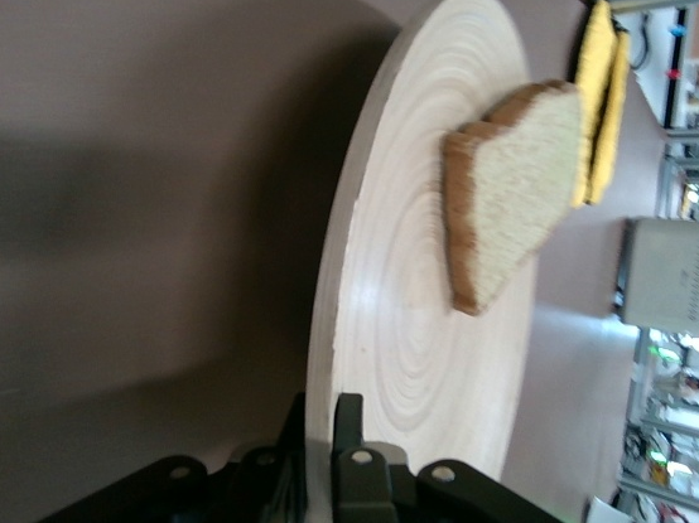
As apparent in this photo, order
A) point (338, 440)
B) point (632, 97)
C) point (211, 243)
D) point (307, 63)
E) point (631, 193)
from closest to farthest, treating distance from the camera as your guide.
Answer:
point (338, 440)
point (211, 243)
point (307, 63)
point (632, 97)
point (631, 193)

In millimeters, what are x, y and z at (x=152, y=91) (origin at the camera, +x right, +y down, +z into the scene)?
(-61, -53, 151)

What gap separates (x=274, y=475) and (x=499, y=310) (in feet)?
0.885

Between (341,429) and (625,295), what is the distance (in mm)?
1130

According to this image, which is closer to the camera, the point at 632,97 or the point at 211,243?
the point at 211,243

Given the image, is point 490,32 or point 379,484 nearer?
point 379,484

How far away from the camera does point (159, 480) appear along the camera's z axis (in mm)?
109

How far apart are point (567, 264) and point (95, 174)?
2.020ft

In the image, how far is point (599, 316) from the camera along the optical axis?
36.39 inches

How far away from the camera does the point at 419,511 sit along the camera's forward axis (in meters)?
0.108

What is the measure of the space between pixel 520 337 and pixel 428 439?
0.467 ft

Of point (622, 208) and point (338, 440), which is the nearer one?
point (338, 440)

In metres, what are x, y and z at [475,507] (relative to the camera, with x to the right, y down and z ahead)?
(0.025, 0.050, 0.098)

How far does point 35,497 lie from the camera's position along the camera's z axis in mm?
139

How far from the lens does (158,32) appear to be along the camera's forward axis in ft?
0.493

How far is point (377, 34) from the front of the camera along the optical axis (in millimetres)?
242

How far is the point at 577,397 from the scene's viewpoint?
0.820 meters

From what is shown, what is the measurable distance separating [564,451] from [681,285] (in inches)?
19.11

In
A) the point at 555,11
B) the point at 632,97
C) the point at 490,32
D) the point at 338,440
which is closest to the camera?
the point at 338,440

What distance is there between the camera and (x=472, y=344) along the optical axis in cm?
32.5

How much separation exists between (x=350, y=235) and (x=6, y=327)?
93mm

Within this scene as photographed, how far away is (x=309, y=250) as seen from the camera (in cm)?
22.0

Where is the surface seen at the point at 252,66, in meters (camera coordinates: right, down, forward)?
(-0.036, -0.073, 0.181)
